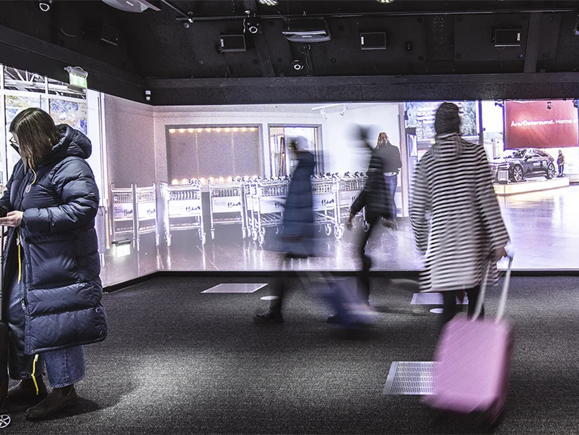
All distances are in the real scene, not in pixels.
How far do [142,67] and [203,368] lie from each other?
4957 millimetres

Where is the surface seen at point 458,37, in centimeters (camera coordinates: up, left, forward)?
(206, -193, 668)

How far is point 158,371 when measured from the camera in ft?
13.4

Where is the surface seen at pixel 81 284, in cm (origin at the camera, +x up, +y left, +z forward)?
(-32, 95, 321)

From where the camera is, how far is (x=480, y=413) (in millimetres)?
2672

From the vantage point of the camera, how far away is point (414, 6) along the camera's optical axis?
6.54 meters

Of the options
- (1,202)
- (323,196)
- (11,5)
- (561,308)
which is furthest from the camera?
(323,196)

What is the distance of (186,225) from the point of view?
8.24 metres

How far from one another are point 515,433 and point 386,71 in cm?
535

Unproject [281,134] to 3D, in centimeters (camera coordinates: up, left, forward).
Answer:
(104, 4, 778)

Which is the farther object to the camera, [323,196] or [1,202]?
[323,196]

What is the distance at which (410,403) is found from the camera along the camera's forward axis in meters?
3.12

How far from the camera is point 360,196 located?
4.62 m

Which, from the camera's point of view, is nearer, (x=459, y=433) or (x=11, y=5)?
(x=459, y=433)

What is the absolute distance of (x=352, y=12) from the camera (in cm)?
670

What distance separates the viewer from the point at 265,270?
315 inches

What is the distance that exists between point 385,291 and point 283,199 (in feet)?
6.99

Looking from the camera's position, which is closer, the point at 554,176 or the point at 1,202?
the point at 1,202

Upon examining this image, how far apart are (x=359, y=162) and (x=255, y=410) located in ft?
15.9

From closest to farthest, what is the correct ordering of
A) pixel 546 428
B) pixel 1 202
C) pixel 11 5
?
pixel 546 428 < pixel 1 202 < pixel 11 5

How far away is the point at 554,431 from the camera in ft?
8.59

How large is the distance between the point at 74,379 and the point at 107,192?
14.4ft

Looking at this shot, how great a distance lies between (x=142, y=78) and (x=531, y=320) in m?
5.60
